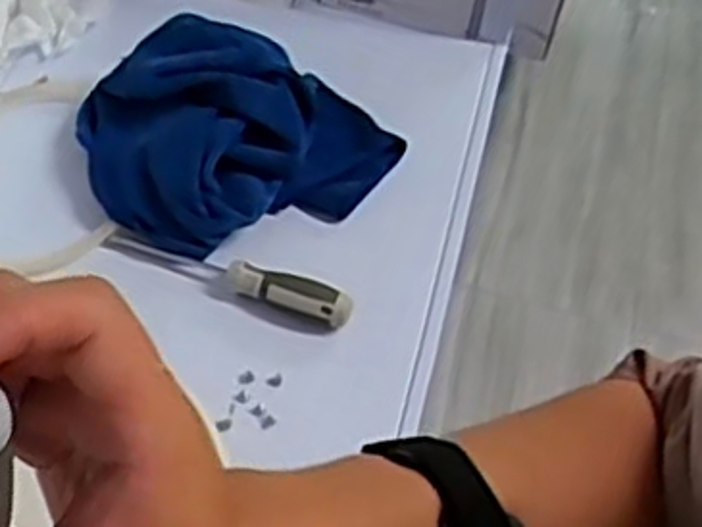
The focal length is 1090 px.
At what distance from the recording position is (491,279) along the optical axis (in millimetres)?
2104

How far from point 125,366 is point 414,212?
60.1cm

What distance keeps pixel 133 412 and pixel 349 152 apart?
0.604 metres

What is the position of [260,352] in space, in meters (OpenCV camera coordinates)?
(-0.065, 0.064, 0.779)

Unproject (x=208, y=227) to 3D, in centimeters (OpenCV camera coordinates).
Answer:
(-10.3, -2.6, 78.4)

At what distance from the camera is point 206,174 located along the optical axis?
0.806 m

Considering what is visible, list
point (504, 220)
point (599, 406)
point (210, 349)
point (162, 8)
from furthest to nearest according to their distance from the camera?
point (504, 220) > point (162, 8) > point (210, 349) > point (599, 406)

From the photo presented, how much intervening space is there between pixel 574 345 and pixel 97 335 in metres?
2.017

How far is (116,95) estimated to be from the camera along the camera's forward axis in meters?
0.855

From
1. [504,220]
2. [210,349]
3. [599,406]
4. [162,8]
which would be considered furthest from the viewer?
[504,220]

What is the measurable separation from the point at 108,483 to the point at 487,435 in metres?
0.210

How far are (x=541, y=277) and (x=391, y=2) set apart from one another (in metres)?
0.663

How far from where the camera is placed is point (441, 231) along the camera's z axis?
34.58 inches

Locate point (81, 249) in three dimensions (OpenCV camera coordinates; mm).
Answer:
(-203, -11, 807)

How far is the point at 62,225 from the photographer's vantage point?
0.823 meters

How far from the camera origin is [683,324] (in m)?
2.279

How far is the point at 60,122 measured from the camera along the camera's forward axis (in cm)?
88.9

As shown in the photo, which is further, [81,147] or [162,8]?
[162,8]

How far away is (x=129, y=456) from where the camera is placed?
0.283 metres

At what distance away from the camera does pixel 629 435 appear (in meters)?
0.449

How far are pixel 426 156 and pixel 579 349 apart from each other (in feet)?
4.726

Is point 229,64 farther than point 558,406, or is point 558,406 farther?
point 229,64

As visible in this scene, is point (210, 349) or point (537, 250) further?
point (537, 250)
